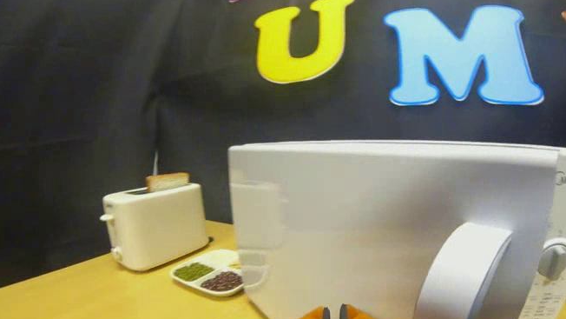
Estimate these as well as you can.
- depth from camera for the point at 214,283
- approximately 16.1 in
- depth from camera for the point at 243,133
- approximately 32.3 in
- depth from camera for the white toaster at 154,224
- approximately 19.9 in
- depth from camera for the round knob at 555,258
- approximately 5.8 in
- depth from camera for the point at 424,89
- approximately 21.7 in
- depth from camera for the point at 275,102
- approximately 29.9 in
